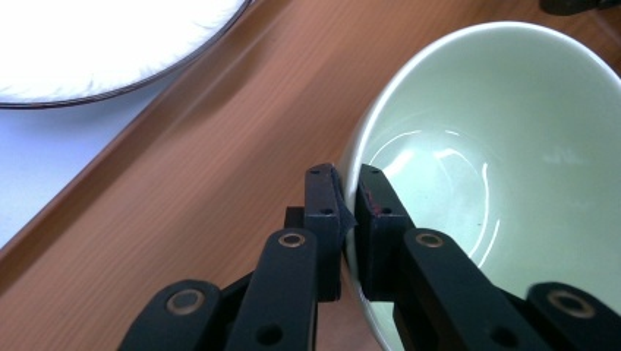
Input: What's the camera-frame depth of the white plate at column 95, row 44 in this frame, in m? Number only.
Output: 0.13
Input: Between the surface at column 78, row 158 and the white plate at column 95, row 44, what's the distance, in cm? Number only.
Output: 5
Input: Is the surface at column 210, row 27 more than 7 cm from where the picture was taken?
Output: Yes.
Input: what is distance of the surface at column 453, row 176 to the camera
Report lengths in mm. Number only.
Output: 166
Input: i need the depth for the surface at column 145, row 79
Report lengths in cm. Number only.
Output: 12
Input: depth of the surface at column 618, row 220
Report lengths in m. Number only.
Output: 0.12
